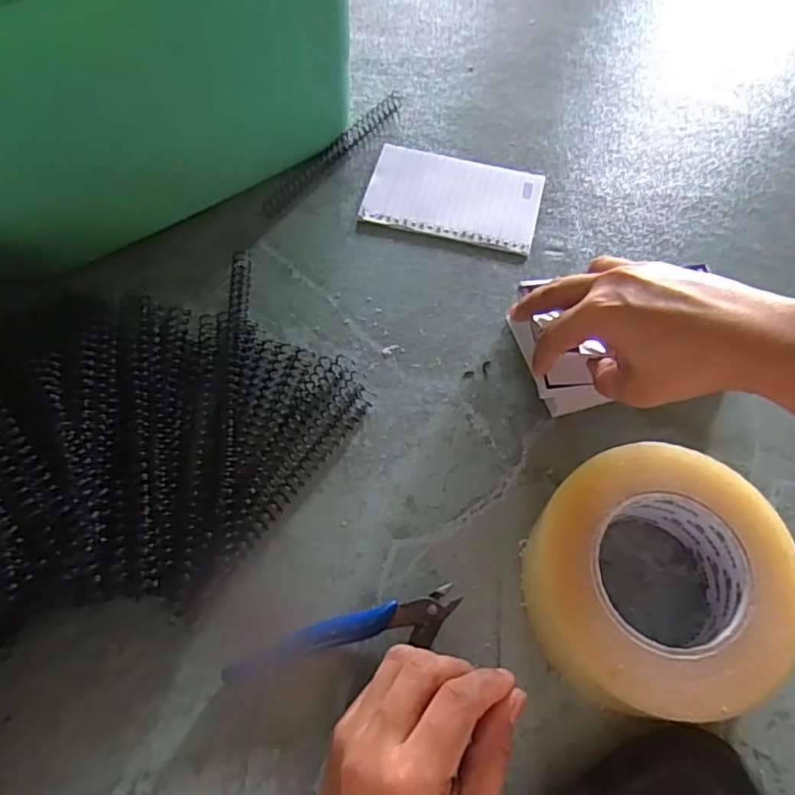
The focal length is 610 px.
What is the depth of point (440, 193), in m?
0.467
